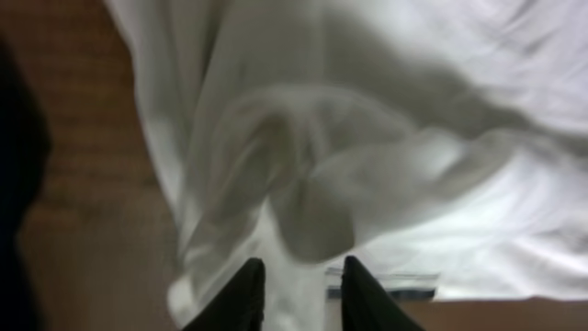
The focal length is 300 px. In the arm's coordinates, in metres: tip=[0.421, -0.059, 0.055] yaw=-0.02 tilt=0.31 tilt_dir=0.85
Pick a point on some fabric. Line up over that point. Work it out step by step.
Fabric: at (366, 125)
Going straight down, the gripper lands at: (269, 206)
Gap right in the picture ≈ 0.051 m
Gap up in the picture ≈ 0.041 m
Picture right, in the arm's axes = (cos(yaw), sin(yaw)) = (cos(-0.02), sin(-0.02)) = (1.000, -0.020)
Picture up, in the arm's axes = (-sin(yaw), cos(yaw)) = (0.020, 1.000)
Move = gap right × picture right + gap up × picture up = 0.051 × (1.000, -0.020) + 0.041 × (0.020, 1.000) = (0.052, 0.040) m
New position = tip + move = (0.421, -0.059) + (0.052, 0.040) = (0.473, -0.019) m
Distance to move = √(0.052² + 0.040²) = 0.066 m
Already lined up (within 0.02 m)? 0.066 ≥ 0.02, so no
